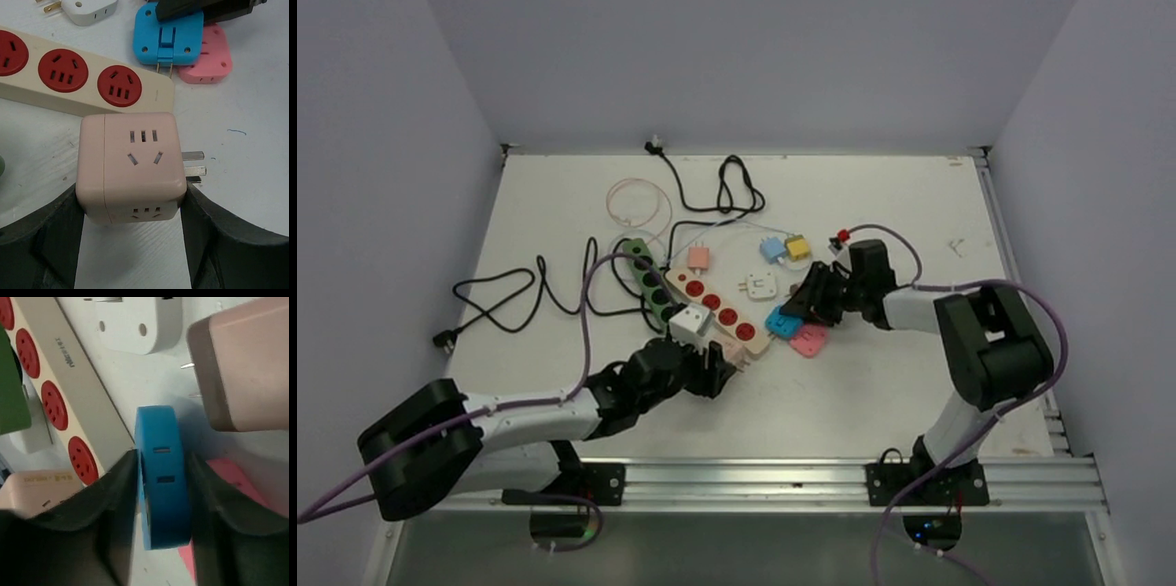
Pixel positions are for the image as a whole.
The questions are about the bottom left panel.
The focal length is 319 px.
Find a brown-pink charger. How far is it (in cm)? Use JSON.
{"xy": [271, 359], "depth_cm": 9.0}
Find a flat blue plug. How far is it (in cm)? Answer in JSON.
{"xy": [162, 491], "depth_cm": 12.9}
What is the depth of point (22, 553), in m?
0.04
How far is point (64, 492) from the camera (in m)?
0.24
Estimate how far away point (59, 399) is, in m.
0.21
